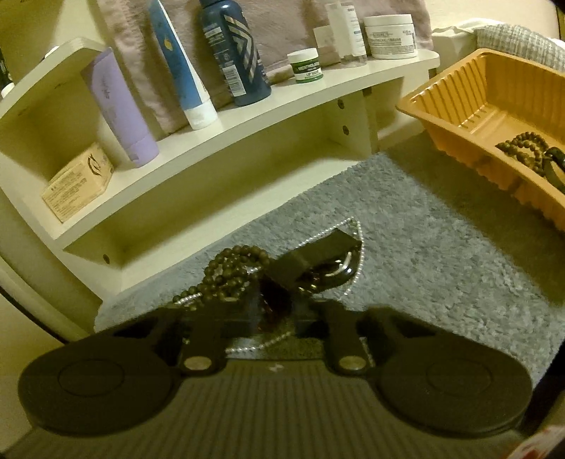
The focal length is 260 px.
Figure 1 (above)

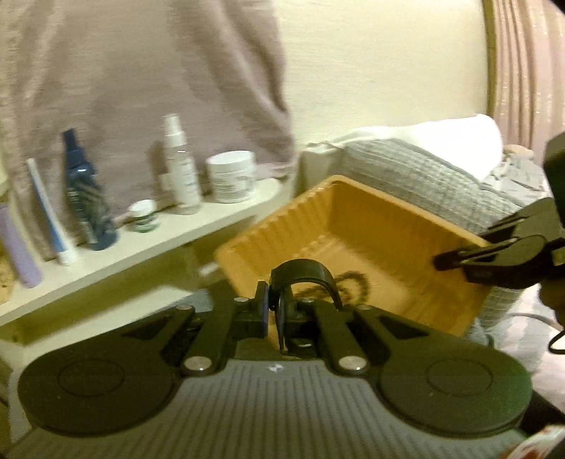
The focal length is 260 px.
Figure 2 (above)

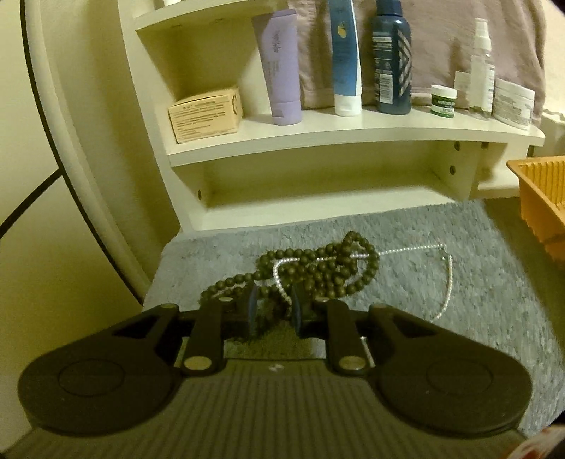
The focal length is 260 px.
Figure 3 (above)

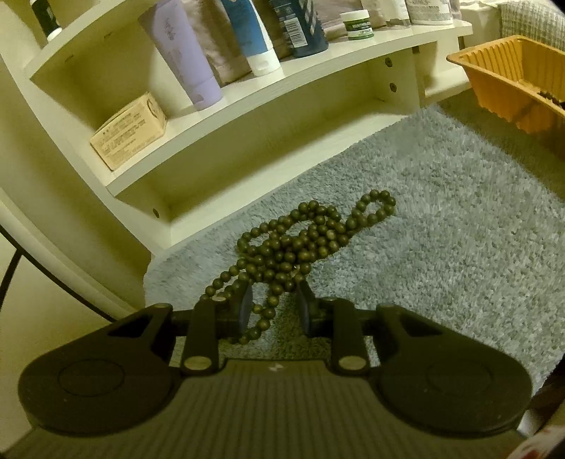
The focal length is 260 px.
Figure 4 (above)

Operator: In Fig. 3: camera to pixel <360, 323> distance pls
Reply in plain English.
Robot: I'd say 3.4 inches.
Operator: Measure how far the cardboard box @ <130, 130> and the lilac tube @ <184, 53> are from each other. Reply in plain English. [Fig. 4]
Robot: 3.0 inches
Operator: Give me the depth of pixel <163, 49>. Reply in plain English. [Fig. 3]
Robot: The camera is 7.3 inches from pixel <163, 49>.
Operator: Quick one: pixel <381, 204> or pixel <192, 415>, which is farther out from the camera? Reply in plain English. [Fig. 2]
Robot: It's pixel <381, 204>.
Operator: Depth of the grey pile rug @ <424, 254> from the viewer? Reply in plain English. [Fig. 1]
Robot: I'd estimate 6.4 inches.
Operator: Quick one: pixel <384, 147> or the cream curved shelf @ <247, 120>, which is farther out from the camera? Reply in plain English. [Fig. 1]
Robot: That would be pixel <384, 147>.
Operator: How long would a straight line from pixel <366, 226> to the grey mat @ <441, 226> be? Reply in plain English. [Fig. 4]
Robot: The distance is about 2.1 inches.
